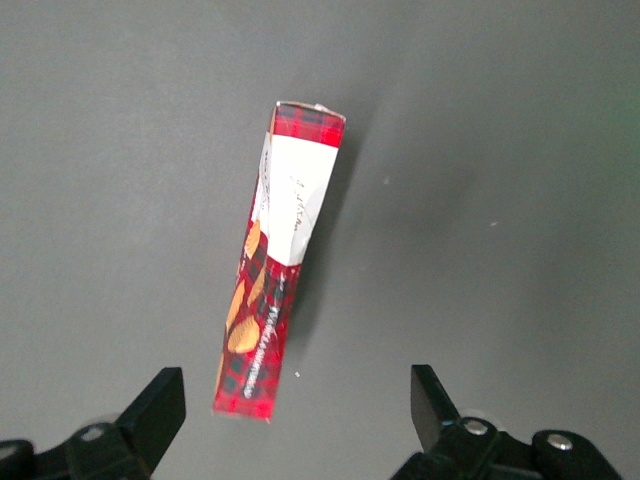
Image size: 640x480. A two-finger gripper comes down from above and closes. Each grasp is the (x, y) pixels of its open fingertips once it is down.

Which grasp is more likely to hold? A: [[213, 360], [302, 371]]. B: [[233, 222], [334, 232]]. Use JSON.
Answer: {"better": "B", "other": "off_balance"}

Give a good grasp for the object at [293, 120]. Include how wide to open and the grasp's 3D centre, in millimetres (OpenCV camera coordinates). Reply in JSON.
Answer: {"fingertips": [[242, 249], [312, 263]], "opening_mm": 51, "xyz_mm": [-32, 8, 278]}

